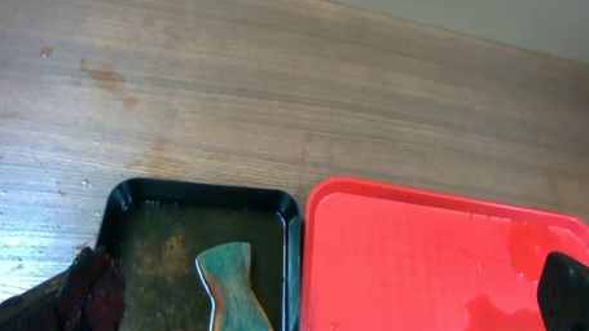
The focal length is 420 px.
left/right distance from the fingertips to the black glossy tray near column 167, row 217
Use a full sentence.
The off-center distance of the black glossy tray near column 167, row 217 from the gripper centerline is 16.9 centimetres to the left.
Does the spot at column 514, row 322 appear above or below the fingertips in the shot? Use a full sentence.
The spot at column 514, row 322 appears below the fingertips in the shot.
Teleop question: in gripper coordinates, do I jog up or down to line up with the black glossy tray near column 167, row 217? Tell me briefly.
Move the gripper down.
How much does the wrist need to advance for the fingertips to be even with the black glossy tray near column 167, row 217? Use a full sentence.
Projected onto the approach axis, the distance from the fingertips to the black glossy tray near column 167, row 217 comes to 27.8 centimetres.
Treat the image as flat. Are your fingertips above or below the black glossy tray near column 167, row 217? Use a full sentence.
The fingertips appear below the black glossy tray near column 167, row 217 in the image.
